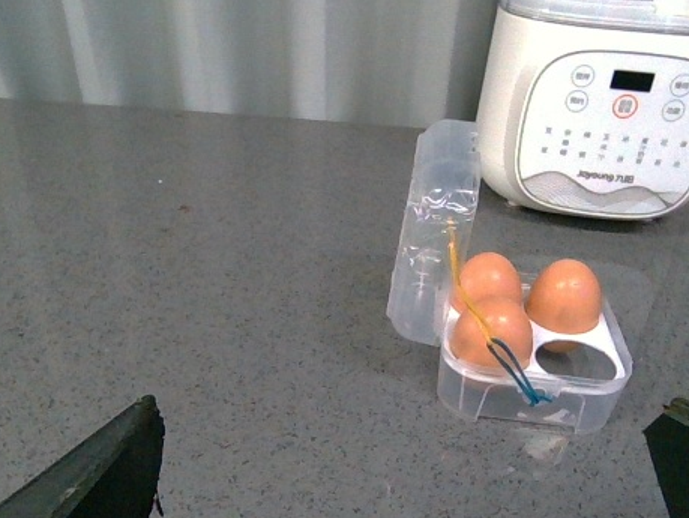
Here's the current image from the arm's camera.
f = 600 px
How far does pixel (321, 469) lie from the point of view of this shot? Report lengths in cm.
29.0 cm.

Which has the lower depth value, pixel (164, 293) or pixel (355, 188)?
Pixel (164, 293).

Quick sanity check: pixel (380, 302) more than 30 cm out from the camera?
Yes.

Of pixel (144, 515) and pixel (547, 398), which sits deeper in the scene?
Pixel (547, 398).

